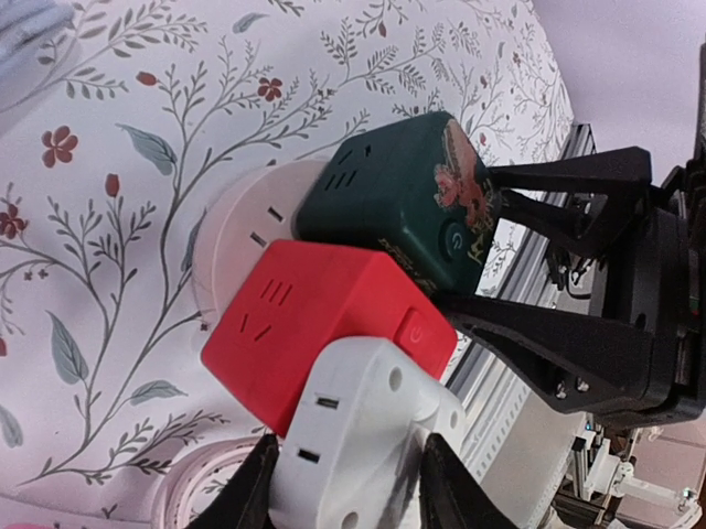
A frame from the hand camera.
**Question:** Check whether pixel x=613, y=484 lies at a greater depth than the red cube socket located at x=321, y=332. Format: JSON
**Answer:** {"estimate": true}

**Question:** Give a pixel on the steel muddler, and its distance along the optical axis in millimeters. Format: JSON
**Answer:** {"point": null, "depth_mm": null}

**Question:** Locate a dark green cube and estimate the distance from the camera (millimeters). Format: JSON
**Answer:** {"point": [397, 198], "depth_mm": 111}

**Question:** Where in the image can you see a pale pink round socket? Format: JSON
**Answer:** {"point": [237, 236]}

